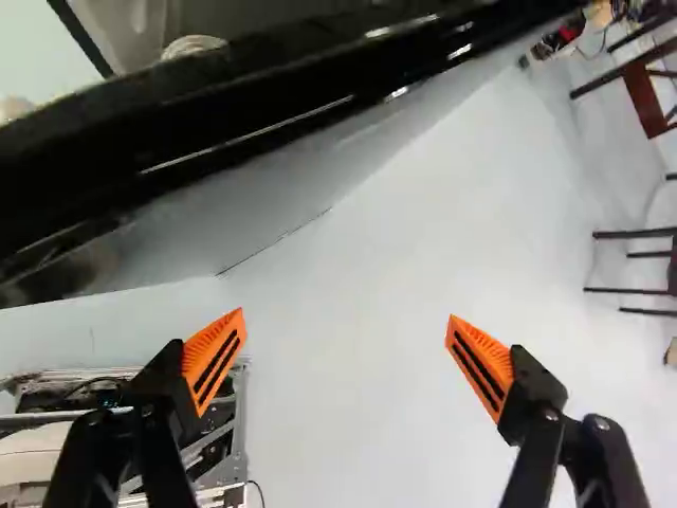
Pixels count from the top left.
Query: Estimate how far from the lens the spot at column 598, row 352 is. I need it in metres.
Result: About 1.475 m.
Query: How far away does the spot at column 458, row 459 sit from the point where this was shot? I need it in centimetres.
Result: About 108.5 cm.
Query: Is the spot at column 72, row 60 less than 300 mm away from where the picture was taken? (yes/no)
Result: No.
